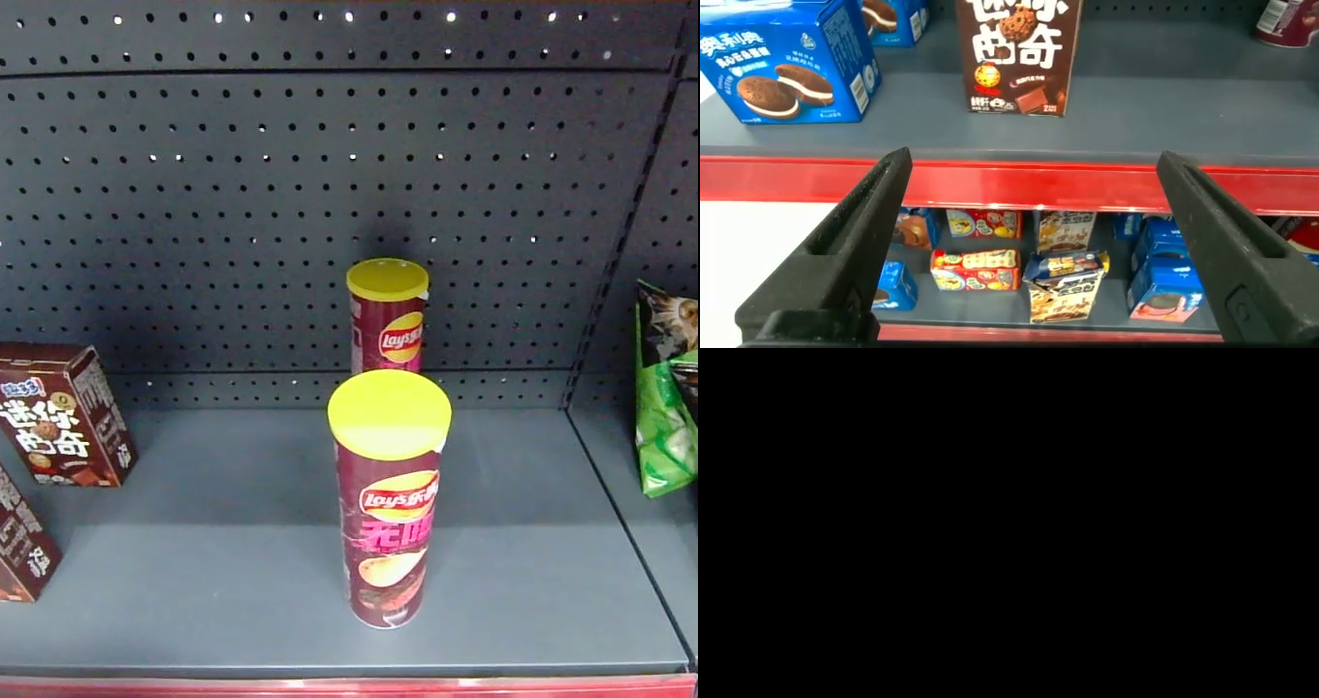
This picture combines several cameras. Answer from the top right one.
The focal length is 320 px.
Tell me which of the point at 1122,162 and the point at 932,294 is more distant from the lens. the point at 932,294
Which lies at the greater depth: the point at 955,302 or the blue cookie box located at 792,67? the point at 955,302
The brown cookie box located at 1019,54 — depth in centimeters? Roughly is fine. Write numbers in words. twenty-five centimetres
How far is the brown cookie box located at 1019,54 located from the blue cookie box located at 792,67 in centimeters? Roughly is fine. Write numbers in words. eighteen centimetres
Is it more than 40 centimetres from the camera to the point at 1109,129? no
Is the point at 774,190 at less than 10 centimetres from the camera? no
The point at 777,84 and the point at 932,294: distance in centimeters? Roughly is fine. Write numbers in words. forty-three centimetres
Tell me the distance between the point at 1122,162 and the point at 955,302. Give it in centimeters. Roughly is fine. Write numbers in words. forty-three centimetres
